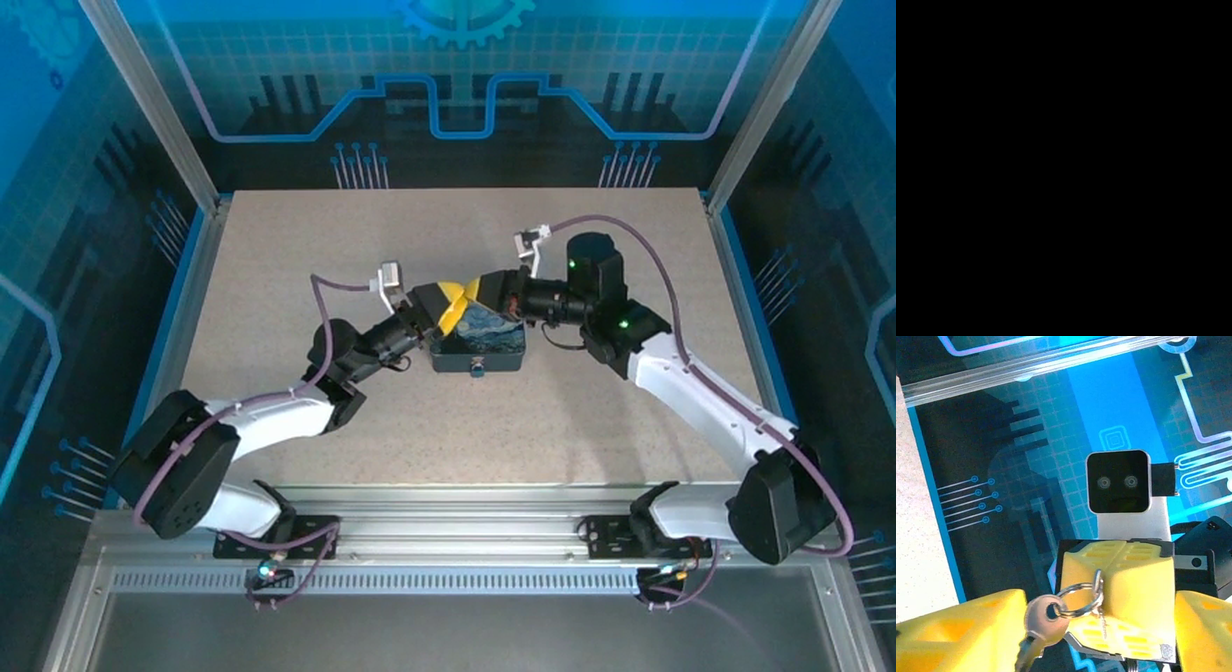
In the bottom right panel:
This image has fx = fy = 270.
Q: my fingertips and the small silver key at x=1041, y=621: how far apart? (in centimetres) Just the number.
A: 2.0
